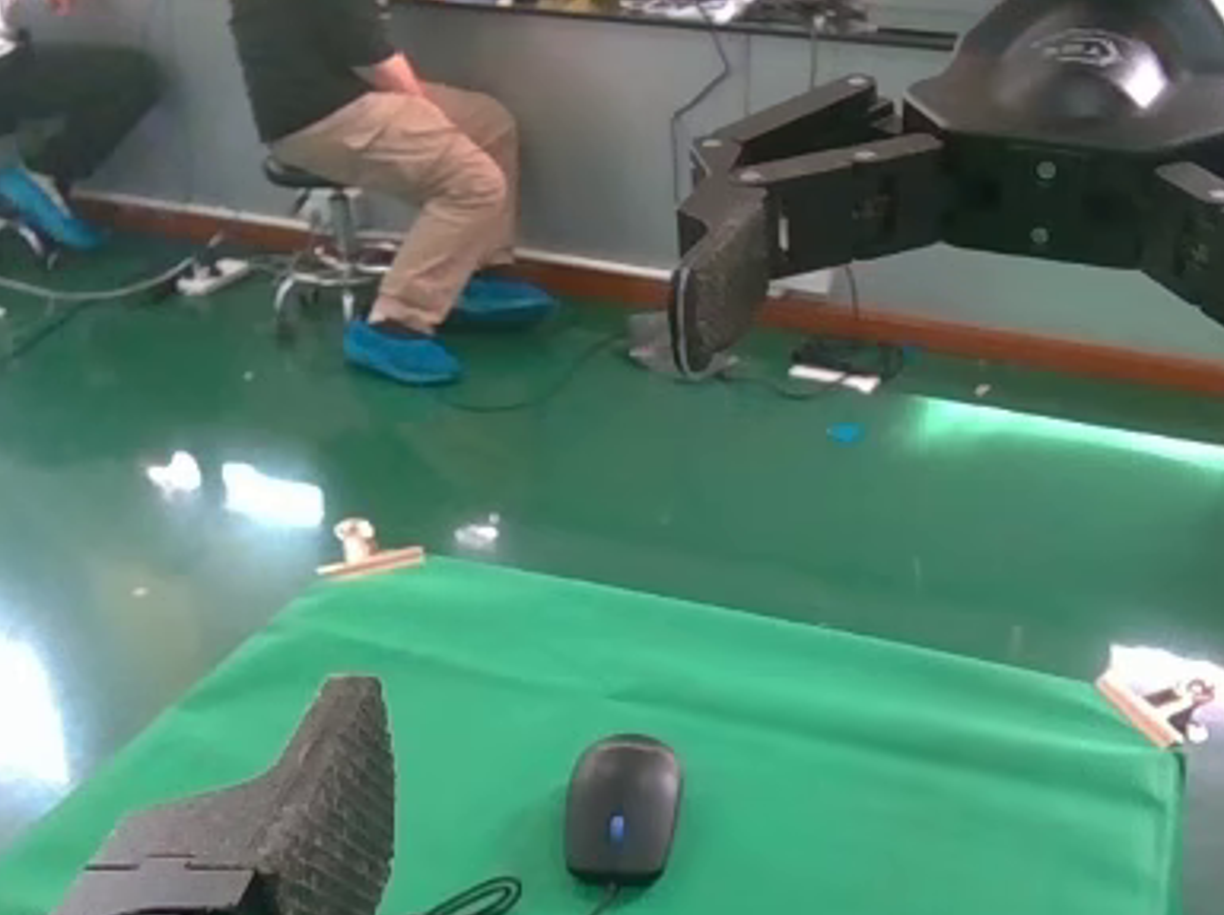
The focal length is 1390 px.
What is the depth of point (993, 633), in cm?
241.5
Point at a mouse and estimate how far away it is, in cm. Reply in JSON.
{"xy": [624, 808], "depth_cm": 73.3}
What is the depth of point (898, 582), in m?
2.552
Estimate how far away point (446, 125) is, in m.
3.197
